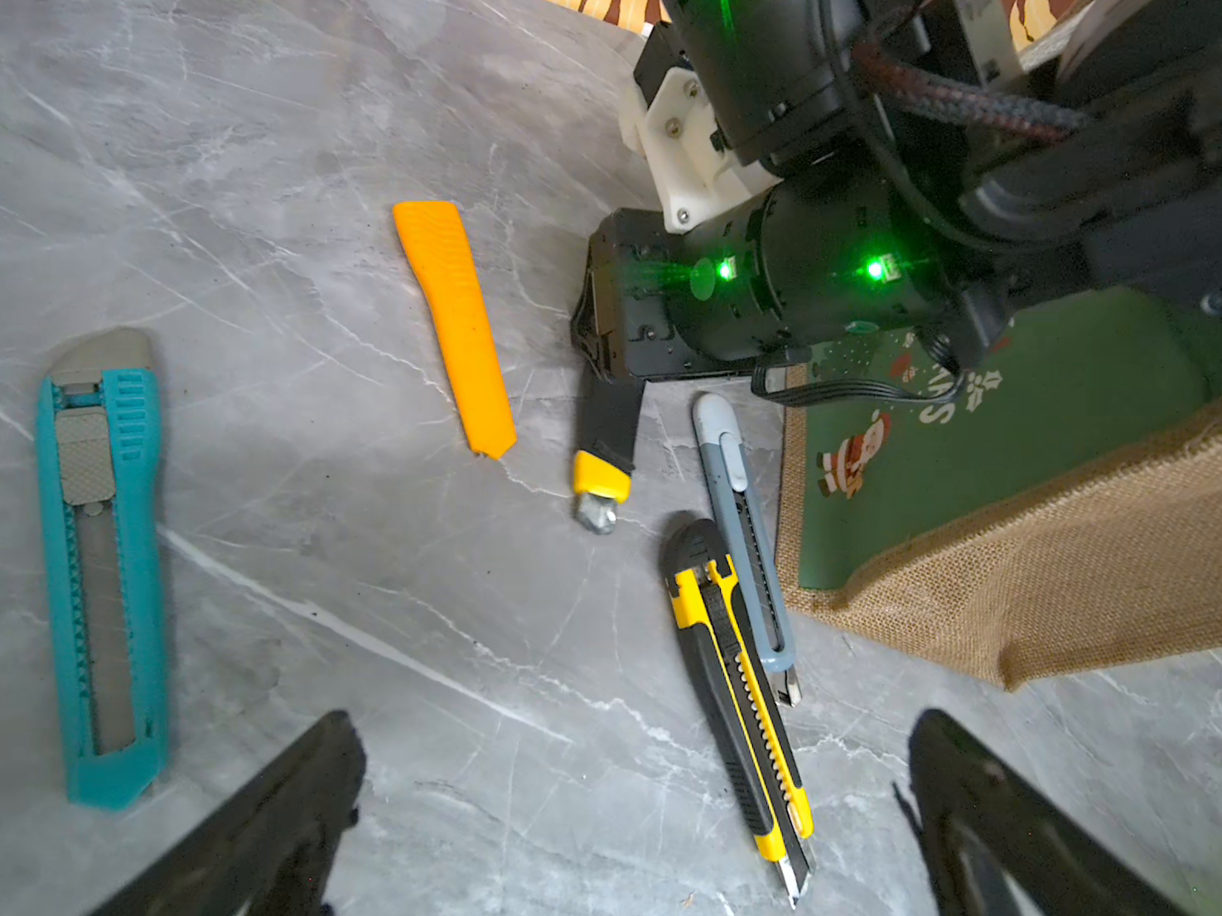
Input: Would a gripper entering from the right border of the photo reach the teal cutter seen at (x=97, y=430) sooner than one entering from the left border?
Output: No.
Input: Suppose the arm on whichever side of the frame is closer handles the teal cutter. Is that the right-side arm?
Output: No.
